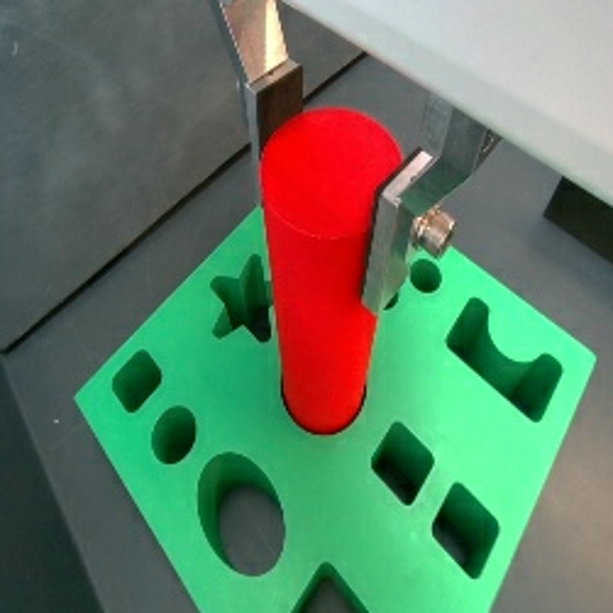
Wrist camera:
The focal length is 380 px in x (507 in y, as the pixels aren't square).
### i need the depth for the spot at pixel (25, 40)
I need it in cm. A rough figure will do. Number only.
29

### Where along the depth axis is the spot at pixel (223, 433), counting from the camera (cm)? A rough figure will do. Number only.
22

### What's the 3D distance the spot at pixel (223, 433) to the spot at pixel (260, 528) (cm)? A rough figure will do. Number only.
6

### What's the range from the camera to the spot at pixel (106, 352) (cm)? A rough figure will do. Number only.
31

